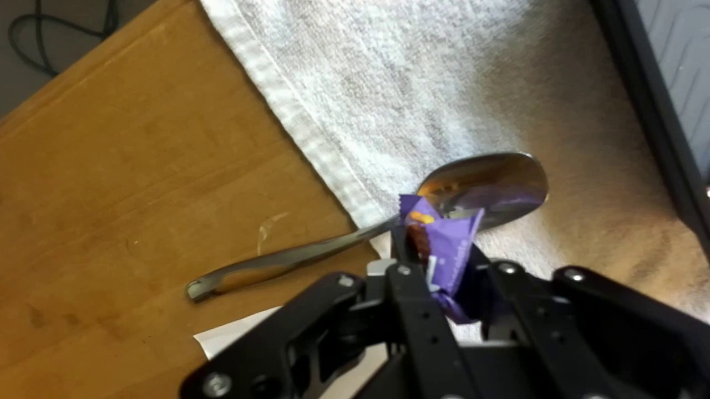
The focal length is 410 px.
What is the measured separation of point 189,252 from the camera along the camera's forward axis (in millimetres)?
244

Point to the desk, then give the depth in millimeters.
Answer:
[139, 167], 232 millimeters

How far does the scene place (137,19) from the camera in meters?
0.209

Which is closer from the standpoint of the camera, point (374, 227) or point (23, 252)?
point (374, 227)

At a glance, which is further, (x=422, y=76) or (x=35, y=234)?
(x=35, y=234)

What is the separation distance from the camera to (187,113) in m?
0.218

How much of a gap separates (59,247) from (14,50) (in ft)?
3.648

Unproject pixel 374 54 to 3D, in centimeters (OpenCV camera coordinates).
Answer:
(0.8, -7.2, 19.5)

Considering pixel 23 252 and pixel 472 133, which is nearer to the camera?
pixel 472 133

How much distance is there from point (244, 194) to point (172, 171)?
0.043 meters

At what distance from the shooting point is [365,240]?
0.731ft

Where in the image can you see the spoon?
(471,189)

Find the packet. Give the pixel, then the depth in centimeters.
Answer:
(452,239), 14.6 centimeters

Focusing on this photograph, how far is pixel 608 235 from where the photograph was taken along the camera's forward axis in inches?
8.14

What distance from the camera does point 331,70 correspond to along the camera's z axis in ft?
0.658

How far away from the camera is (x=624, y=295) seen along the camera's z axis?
0.112 metres

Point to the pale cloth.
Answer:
[399,72]

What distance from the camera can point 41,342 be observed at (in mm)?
282

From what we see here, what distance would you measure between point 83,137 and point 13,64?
3.725 ft

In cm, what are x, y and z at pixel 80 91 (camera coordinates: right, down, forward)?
(-15.1, -6.1, 22.2)

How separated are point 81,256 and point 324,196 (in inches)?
6.43
